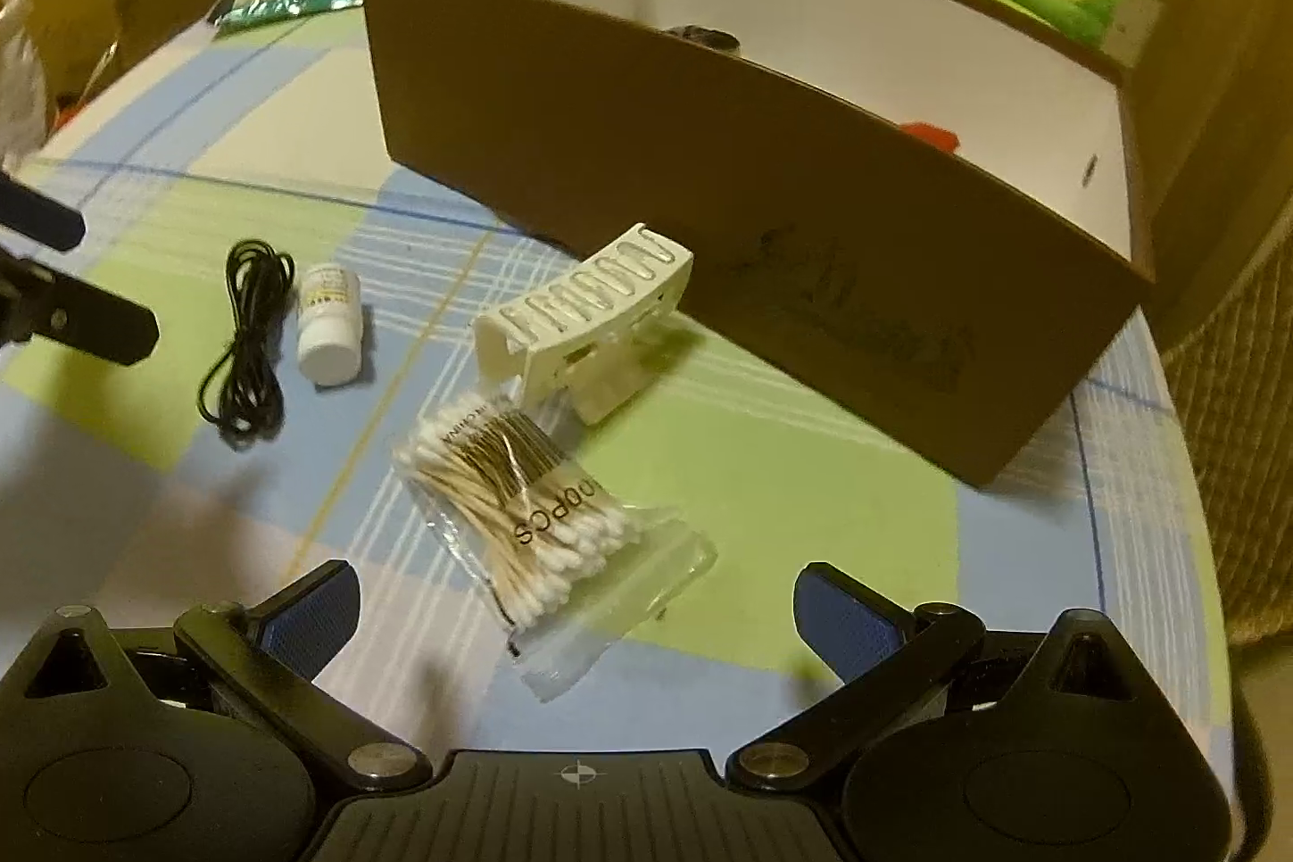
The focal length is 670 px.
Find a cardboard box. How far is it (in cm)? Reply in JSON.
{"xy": [943, 295], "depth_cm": 18.5}
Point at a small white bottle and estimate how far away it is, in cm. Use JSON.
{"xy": [328, 300], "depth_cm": 24.1}
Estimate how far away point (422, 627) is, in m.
0.19
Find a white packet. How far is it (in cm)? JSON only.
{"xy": [571, 565], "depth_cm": 18.7}
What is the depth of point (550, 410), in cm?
23.7
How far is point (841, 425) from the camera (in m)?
0.24
